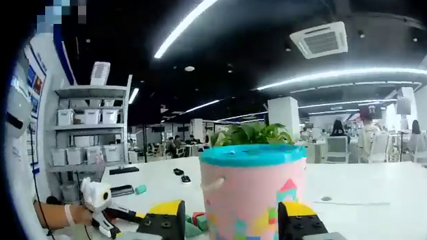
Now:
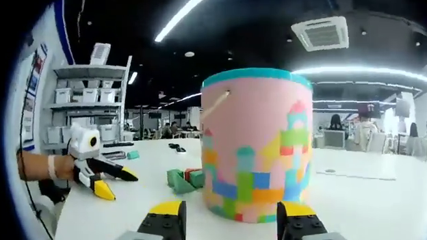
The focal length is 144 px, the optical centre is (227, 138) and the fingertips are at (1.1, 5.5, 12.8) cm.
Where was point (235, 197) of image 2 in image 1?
out of view
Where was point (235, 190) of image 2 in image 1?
out of view
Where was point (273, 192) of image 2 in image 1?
out of view
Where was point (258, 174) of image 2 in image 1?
[250, 237]
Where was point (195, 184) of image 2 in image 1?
[201, 227]
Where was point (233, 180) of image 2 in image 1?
[231, 239]
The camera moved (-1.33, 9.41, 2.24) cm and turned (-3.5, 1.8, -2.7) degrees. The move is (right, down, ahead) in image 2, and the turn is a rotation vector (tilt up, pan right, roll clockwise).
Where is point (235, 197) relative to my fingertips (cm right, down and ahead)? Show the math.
Same point in image 1: out of view, so can't triangulate
Depth ≈ 17.2 cm
Right of the camera ≈ 1.1 cm
Down from the camera ≈ 7.6 cm
From the fingertips = (right, down, depth) − fingertips = (1.1, 7.6, 17.2) − (1.1, 5.5, 12.8) = (0.0, 2.1, 4.4) cm
Between the fingers? no
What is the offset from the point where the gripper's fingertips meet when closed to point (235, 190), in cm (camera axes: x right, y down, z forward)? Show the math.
Same point in image 1: out of view, so can't triangulate
Depth ≈ 17.1 cm
Right of the camera ≈ 1.0 cm
Down from the camera ≈ 6.5 cm
From the fingertips = (right, down, depth) − fingertips = (1.0, 6.5, 17.1) − (1.1, 5.5, 12.8) = (-0.1, 1.0, 4.3) cm
Between the fingers? no
